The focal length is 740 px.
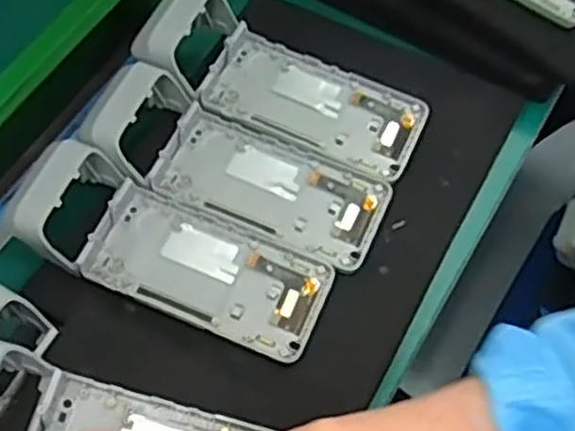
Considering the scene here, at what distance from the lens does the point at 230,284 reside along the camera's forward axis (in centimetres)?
51.4

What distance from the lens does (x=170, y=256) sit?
1.710 ft

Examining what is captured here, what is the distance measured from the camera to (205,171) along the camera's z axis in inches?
21.83

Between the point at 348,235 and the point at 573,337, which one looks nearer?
the point at 573,337

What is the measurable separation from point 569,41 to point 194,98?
0.946 ft

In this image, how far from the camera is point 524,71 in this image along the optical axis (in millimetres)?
606

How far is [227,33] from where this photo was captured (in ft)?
1.991

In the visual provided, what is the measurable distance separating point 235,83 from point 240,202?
104 mm

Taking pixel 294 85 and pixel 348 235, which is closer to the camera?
pixel 348 235

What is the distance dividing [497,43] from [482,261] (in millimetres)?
796

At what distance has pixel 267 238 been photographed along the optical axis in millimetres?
531

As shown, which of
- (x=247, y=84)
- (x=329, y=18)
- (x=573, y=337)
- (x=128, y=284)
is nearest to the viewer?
(x=573, y=337)

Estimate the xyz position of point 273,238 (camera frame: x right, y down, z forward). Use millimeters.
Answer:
(-10, 17, 532)

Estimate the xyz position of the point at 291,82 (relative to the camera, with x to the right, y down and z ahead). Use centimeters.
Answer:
(0.2, -10.4, 59.5)

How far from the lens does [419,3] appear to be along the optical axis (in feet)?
2.073

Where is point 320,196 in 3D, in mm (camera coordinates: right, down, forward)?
(24, -13, 552)

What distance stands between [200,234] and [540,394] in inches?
9.95

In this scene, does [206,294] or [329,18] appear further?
[329,18]

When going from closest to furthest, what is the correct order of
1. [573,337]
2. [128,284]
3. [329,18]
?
1. [573,337]
2. [128,284]
3. [329,18]

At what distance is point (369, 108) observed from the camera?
1.937ft

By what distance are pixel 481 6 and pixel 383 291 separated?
24.8cm

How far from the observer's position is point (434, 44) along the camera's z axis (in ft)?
2.086

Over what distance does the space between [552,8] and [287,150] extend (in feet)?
0.749
